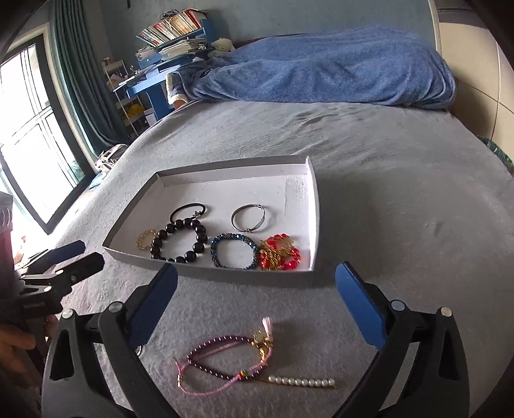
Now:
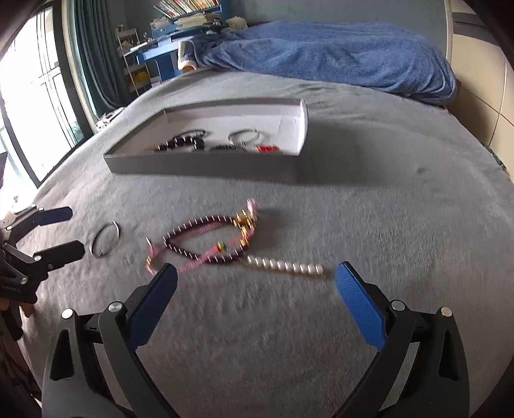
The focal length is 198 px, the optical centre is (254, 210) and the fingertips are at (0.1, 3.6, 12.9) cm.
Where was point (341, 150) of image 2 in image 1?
[355, 223]
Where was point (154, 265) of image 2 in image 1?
[185, 381]
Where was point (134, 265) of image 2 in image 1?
[164, 377]
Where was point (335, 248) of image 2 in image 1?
[348, 357]
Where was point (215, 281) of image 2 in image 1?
[242, 395]
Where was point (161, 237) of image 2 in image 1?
[183, 353]
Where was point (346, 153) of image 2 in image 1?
[361, 226]
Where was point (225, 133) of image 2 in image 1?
[226, 211]
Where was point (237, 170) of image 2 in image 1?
[247, 280]
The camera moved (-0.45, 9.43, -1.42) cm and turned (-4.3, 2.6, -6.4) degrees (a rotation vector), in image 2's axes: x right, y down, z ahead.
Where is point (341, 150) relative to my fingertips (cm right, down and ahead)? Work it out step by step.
Match in image 1: (355, 223)
Lens distortion: too large to triangulate
Estimated depth ≈ 24.4 cm
Right of the camera ≈ 11.9 cm
Down from the camera ≈ -8.2 cm
Offset = (right, down, depth) − fingertips = (11.9, -8.2, 24.4) − (0.1, 3.6, 12.9) = (11.8, -11.8, 11.5) cm
Would the fingertips close on that exact spot? no
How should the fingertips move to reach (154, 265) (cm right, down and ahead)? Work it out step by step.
Match in image 1: (185, 381)
Lens distortion: too large to triangulate
Estimated depth ≈ 14.7 cm
Right of the camera ≈ -8.4 cm
Down from the camera ≈ 4.6 cm
Offset = (right, down, depth) − fingertips = (-8.4, 4.6, 14.7) − (0.1, 3.6, 12.9) = (-8.5, 1.0, 1.8) cm
Would the fingertips close on that exact spot? no
